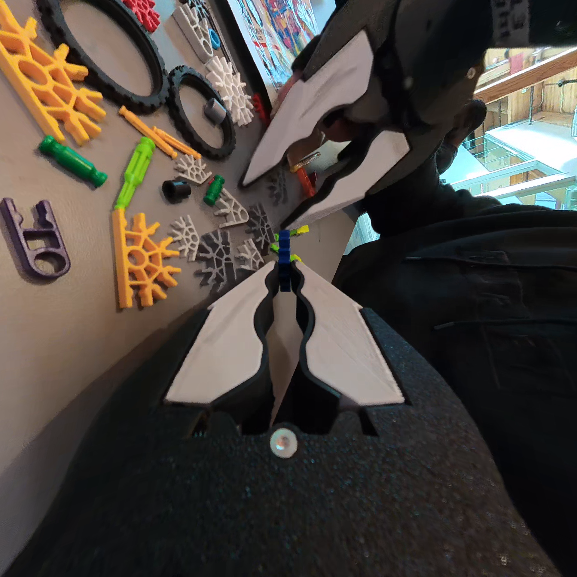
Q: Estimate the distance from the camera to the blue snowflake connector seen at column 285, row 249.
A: About 13.5 centimeters.
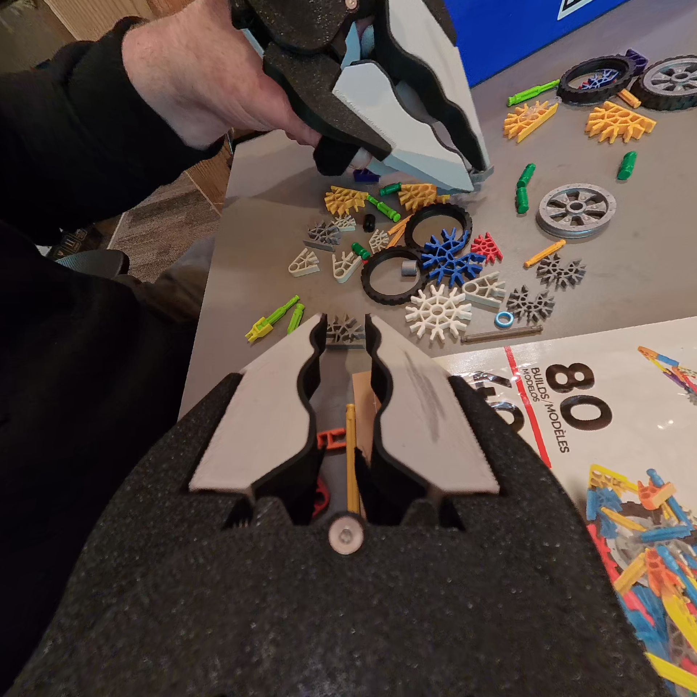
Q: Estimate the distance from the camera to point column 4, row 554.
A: About 14.5 centimeters.
